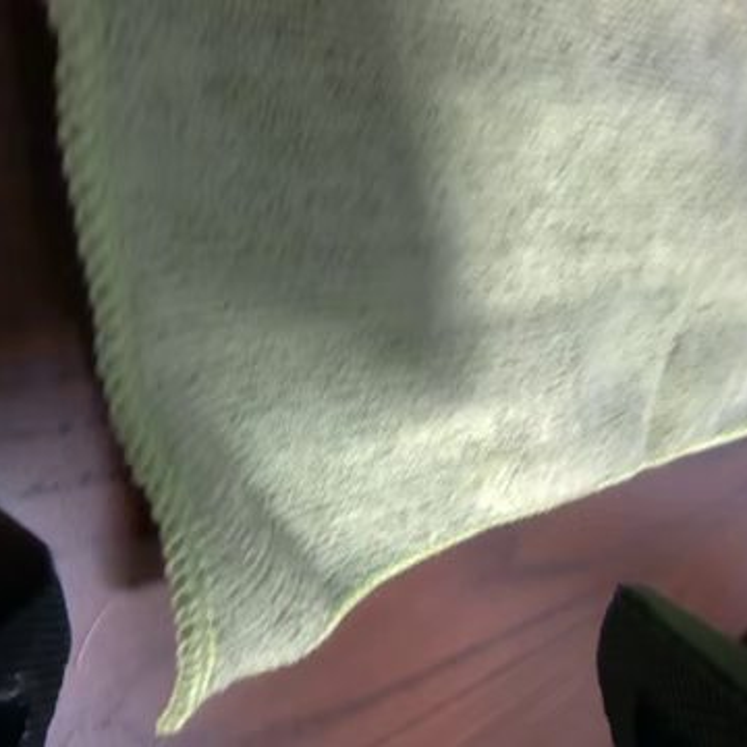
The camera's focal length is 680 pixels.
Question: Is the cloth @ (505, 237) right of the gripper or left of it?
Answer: right

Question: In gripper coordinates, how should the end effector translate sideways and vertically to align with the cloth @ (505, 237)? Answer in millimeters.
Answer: right: 33, then up: 40

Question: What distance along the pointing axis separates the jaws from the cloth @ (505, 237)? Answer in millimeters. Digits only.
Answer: 53

